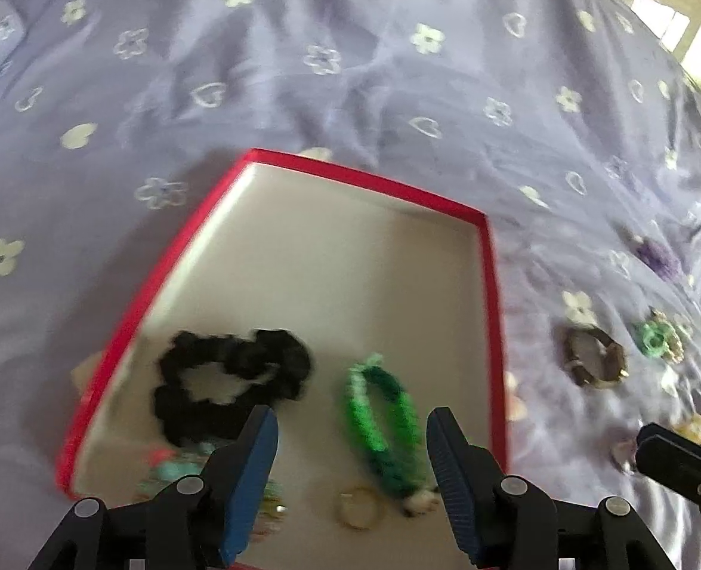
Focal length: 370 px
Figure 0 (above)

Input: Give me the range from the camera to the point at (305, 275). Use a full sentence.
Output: The camera sees the point at (305, 275) at a depth of 25.2 cm.
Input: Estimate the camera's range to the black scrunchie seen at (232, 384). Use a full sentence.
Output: Seen from the camera, the black scrunchie seen at (232, 384) lies at a depth of 18.5 cm.
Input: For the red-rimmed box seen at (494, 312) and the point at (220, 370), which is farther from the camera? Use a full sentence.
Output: Out of the red-rimmed box seen at (494, 312) and the point at (220, 370), the one further from the camera is the red-rimmed box seen at (494, 312).
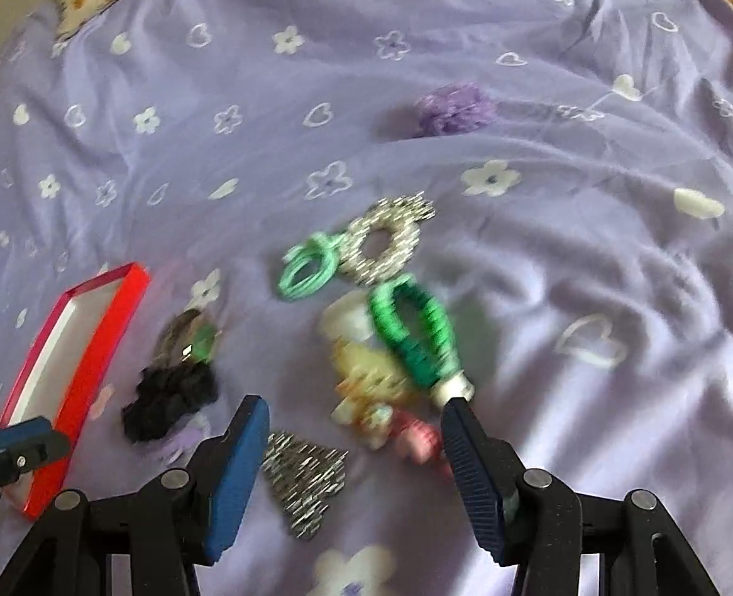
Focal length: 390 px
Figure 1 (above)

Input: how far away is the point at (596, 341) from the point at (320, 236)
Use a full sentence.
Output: Going straight from the point at (320, 236) to the point at (596, 341) covers 18.1 cm.
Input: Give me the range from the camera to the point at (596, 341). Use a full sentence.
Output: The depth of the point at (596, 341) is 15.7 cm.
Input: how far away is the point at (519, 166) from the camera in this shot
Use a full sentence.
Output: The distance between the lens and the point at (519, 166) is 25.8 cm.
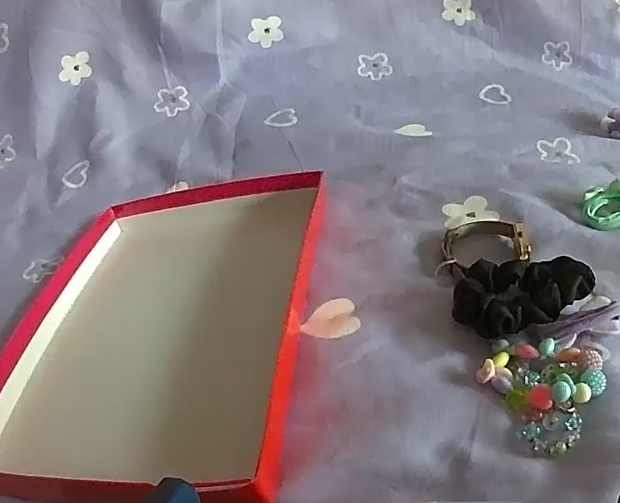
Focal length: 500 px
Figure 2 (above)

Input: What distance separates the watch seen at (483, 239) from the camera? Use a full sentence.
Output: From the lens, the watch seen at (483, 239) is about 34.0 cm away.
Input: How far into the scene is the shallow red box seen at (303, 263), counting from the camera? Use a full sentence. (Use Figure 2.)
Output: The shallow red box seen at (303, 263) appears at a camera distance of 31.0 cm.
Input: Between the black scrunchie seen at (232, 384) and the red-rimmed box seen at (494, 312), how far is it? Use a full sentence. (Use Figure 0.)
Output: The 3D distance between the red-rimmed box seen at (494, 312) and the black scrunchie seen at (232, 384) comes to 17.2 cm.
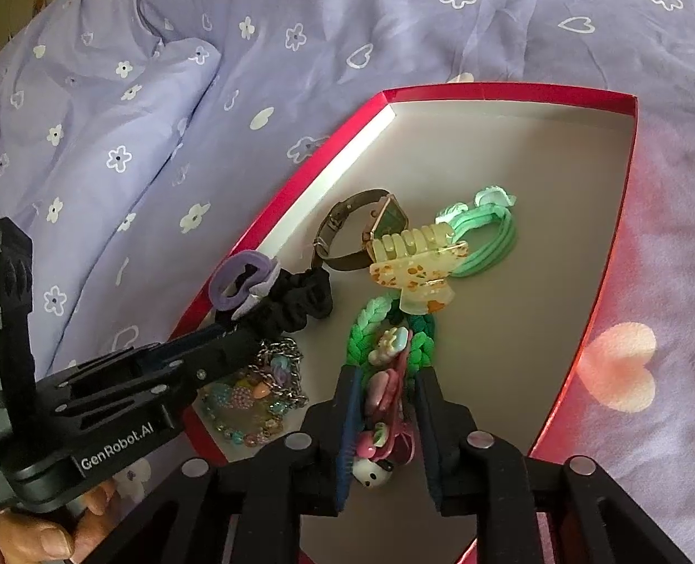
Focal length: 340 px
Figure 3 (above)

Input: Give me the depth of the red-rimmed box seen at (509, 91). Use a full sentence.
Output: The distance between the lens and the red-rimmed box seen at (509, 91) is 19.3 cm.
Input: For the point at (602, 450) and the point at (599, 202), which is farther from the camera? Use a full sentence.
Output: Comparing the point at (599, 202) and the point at (602, 450), the more distant object is the point at (599, 202).
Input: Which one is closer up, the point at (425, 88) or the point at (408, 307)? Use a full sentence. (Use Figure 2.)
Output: Checking the point at (425, 88) against the point at (408, 307), the one with less depth is the point at (408, 307).
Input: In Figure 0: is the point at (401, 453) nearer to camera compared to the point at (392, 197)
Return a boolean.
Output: true
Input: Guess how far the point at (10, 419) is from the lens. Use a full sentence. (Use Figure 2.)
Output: The point at (10, 419) has a depth from the camera of 28.2 cm.
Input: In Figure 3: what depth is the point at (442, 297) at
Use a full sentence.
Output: The distance between the camera and the point at (442, 297) comes out to 14.4 cm.
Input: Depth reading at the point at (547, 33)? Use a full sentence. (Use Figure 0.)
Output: Along the camera's viewing axis, the point at (547, 33) is 40.1 cm out.
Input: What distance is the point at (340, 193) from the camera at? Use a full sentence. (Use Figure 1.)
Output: Seen from the camera, the point at (340, 193) lies at a depth of 31.7 cm.
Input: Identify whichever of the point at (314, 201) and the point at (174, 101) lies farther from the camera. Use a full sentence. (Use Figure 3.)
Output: Between the point at (314, 201) and the point at (174, 101), the more distant from the lens is the point at (174, 101).
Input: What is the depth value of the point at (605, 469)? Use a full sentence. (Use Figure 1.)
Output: Measured from the camera, the point at (605, 469) is 11.6 cm away.
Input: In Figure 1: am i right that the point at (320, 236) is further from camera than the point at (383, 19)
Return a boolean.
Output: false
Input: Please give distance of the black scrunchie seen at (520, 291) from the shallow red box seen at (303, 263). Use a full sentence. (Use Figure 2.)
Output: The distance of the black scrunchie seen at (520, 291) from the shallow red box seen at (303, 263) is about 13.3 cm.
